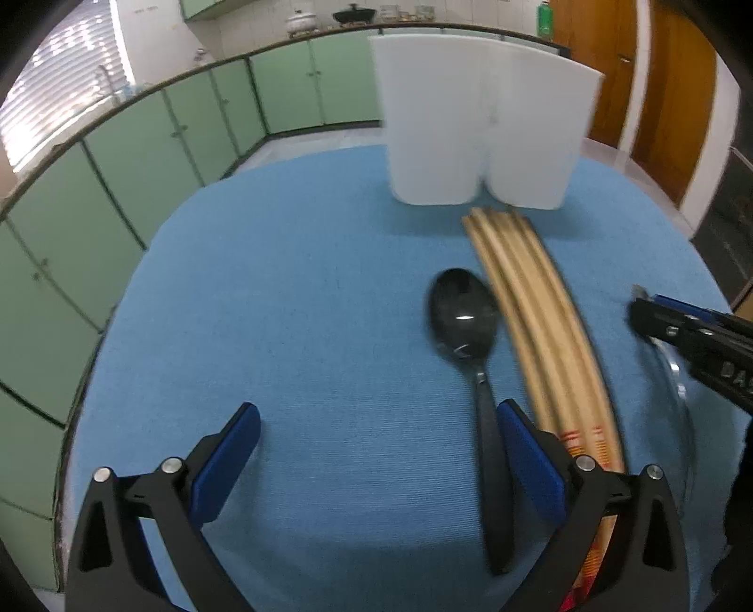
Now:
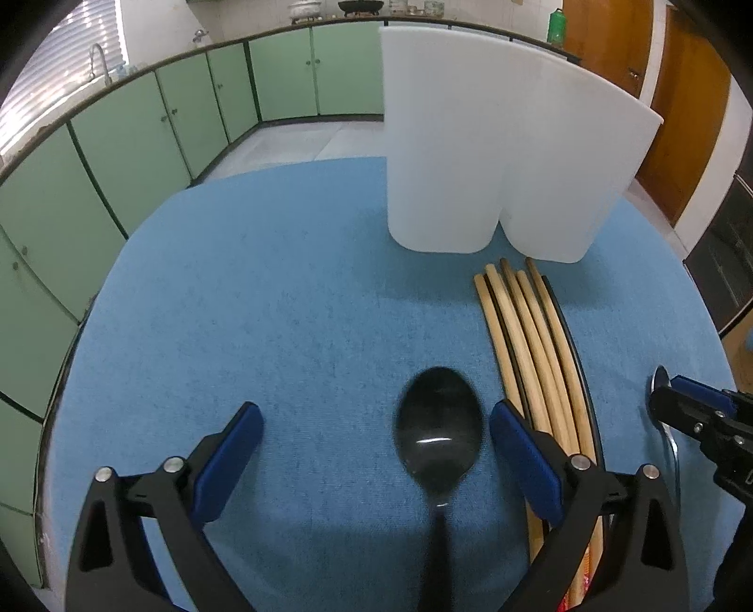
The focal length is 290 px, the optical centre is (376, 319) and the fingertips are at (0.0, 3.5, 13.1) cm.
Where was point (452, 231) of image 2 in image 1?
[444, 183]
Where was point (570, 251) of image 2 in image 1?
[546, 197]
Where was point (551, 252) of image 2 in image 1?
[530, 198]
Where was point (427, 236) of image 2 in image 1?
[424, 191]
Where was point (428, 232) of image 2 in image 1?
[424, 188]
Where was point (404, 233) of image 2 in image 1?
[405, 191]
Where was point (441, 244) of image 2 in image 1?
[435, 196]
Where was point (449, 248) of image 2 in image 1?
[442, 201]
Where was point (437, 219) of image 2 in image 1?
[431, 172]
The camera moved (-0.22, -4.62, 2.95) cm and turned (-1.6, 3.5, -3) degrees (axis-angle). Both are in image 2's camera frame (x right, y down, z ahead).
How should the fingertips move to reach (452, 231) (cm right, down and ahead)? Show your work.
In image 1: (444, 183)
Lens distortion: too large to triangulate
Depth by eye ~ 14.5 cm
Right of the camera ~ 4.0 cm
Down from the camera ~ -4.7 cm
Offset = (right, down, depth) - fingertips = (4.0, -4.7, 14.5) - (0.0, 3.5, 13.1) = (4.0, -8.2, 1.4) cm
Between the fingers? no
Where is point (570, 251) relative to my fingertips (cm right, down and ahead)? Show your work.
In image 1: (546, 197)
Lens distortion: too large to triangulate
Depth by eye ~ 14.9 cm
Right of the camera ~ 12.2 cm
Down from the camera ~ -4.3 cm
Offset = (right, down, depth) - fingertips = (12.2, -4.3, 14.9) - (0.0, 3.5, 13.1) = (12.2, -7.8, 1.8) cm
Between the fingers? no
